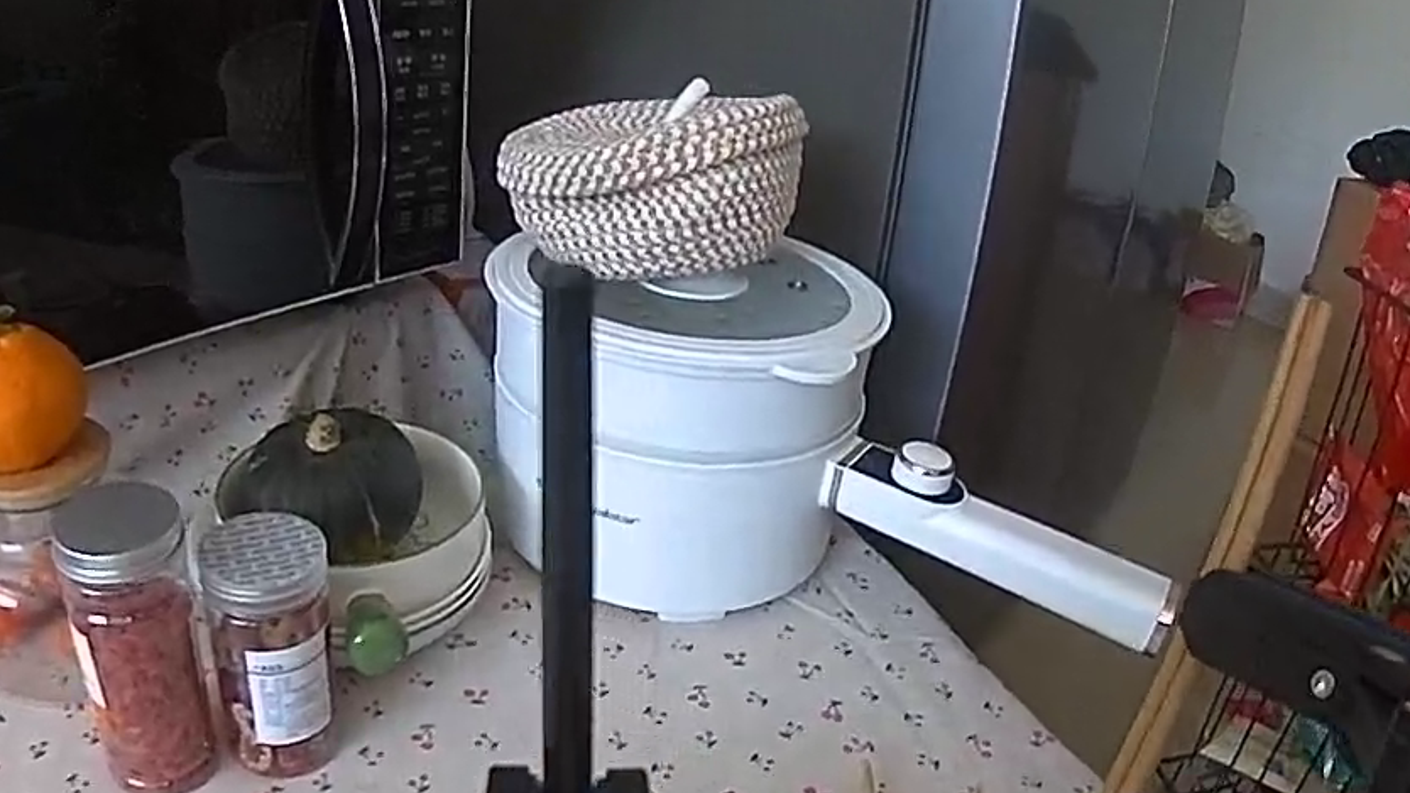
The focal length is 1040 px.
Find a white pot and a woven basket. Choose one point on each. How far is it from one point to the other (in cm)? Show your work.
White pot: at (683, 445), depth ≈ 52.5 cm
Woven basket: at (648, 176), depth ≈ 49.9 cm
Gap in the image plane ≈ 13.5 cm
Depth gap = 52.5 − 49.9 = 2.6 cm
Straight-line distance = √(gap in the image plane² + depth gap²) = √(13.5² + 2.6²) = 13.7 cm
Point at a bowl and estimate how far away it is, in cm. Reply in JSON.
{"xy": [447, 550], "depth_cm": 52.8}
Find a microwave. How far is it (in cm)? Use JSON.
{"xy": [103, 195], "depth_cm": 52.9}
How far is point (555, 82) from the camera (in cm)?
83.8
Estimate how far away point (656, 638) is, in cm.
59.1
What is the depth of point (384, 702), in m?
0.531
